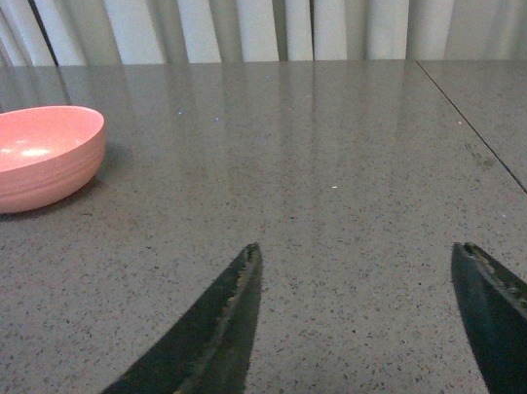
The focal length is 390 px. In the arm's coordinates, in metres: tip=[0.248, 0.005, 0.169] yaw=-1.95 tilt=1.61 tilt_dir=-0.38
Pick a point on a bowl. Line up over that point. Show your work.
Bowl: pixel (53, 145)
Spot straight below the gripper: below the picture
Error right in the picture ≈ -0.274 m
Error up in the picture ≈ 0.272 m
Picture right, in the arm's axes = (cos(yaw), sin(yaw)) = (cos(-1.95), sin(-1.95)) = (-0.370, -0.929)
Picture up, in the arm's axes = (-sin(yaw), cos(yaw)) = (0.929, -0.370)
Move = error right × picture right + error up × picture up = -0.274 × (-0.370, -0.929) + 0.272 × (0.929, -0.370) = (0.354, 0.154) m
New position = tip + move = (0.248, 0.005) + (0.354, 0.154) = (0.602, 0.159) m
Distance to move = √(0.354² + 0.154²) = 0.386 m
Lined up before moving (within 0.02 m)? 0.386 ≥ 0.02, so no
